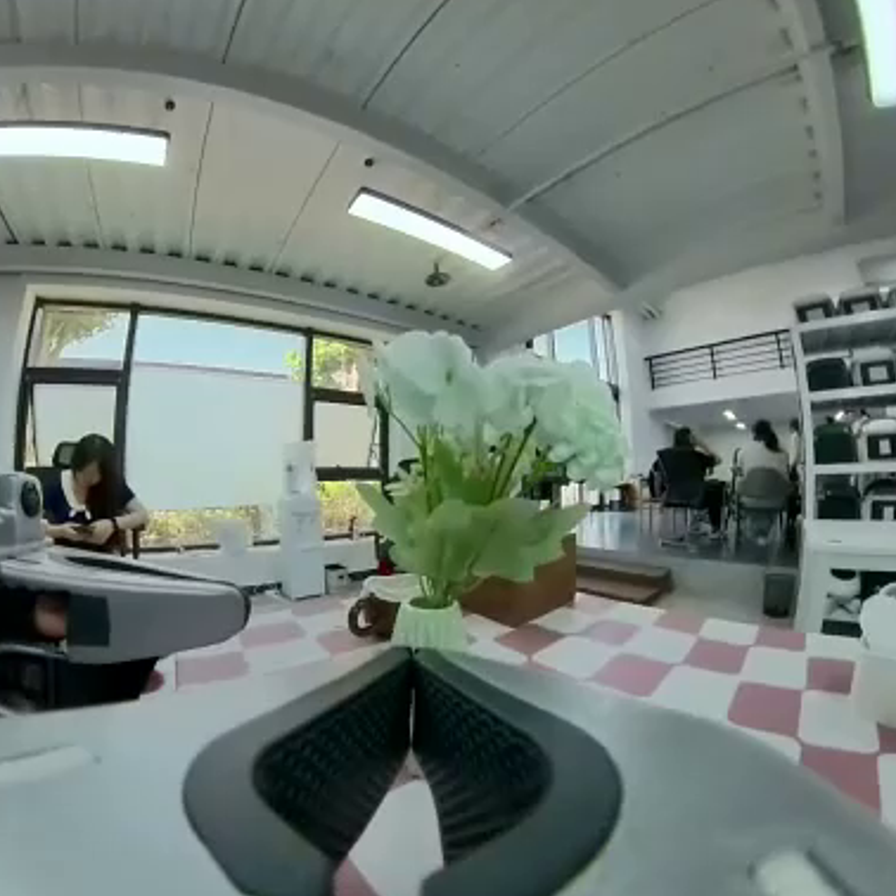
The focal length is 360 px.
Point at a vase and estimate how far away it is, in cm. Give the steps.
Location: (420, 626)
Endpoints: (395, 624), (463, 627)
Span in the image = √((463 − 395)² + (627 − 624)²) = 68 px
True span ≈ 4.2 cm
Distance = focal length × true span ÷ span in the image = 360 × 4.2 ÷ 68 = 22.2 cm
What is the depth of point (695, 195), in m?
1.727
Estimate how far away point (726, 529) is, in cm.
299.9
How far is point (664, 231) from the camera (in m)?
2.170
